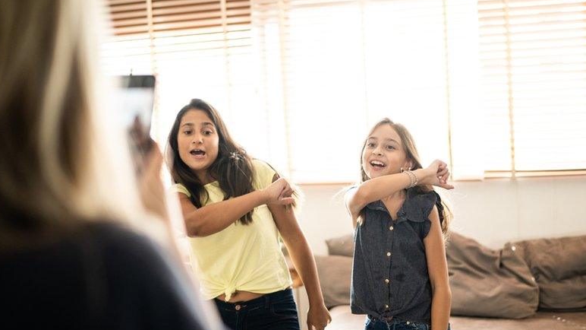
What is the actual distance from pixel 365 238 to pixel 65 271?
1774mm

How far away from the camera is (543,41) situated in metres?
3.57

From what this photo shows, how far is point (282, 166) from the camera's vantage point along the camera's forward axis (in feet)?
12.7

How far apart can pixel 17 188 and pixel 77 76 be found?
0.09 m

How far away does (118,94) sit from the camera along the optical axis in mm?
547

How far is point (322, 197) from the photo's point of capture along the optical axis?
3.90 metres

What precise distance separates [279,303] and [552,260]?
193 centimetres

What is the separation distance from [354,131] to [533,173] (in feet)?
3.31

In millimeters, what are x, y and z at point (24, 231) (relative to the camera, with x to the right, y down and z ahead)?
(-188, 47, 459)

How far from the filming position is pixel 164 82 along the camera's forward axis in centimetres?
396

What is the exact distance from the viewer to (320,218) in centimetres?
391

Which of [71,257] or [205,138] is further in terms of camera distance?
[205,138]

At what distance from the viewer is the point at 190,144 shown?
220 cm

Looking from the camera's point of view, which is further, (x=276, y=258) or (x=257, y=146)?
(x=257, y=146)

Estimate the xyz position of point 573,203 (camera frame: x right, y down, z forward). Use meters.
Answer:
(1.56, 0.21, 3.65)

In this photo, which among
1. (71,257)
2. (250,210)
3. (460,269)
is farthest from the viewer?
(460,269)

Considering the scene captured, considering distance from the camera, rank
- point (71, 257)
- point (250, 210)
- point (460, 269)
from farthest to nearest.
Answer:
point (460, 269) → point (250, 210) → point (71, 257)

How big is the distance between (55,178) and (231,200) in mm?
1587

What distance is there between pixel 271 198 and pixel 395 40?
1.94 meters

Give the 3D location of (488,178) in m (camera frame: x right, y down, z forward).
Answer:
(1.09, 0.07, 3.67)

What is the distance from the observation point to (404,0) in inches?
146

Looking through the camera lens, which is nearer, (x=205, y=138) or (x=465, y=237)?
(x=205, y=138)

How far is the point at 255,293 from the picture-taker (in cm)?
206
